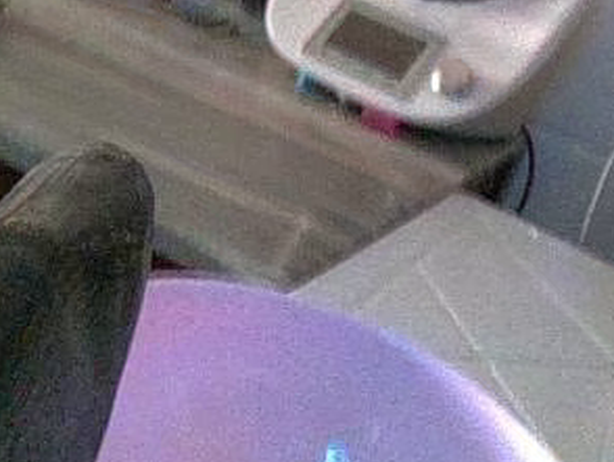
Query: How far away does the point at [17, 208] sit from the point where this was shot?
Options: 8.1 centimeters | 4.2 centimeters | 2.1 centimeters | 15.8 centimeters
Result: 8.1 centimeters
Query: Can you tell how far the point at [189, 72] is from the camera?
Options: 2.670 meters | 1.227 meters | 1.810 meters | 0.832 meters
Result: 0.832 meters
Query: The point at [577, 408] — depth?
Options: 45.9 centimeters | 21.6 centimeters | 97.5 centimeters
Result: 45.9 centimeters
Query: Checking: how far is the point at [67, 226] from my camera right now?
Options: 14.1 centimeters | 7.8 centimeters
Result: 7.8 centimeters
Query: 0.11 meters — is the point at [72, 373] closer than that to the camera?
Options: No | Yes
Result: Yes
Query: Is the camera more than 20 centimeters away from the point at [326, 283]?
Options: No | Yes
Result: Yes
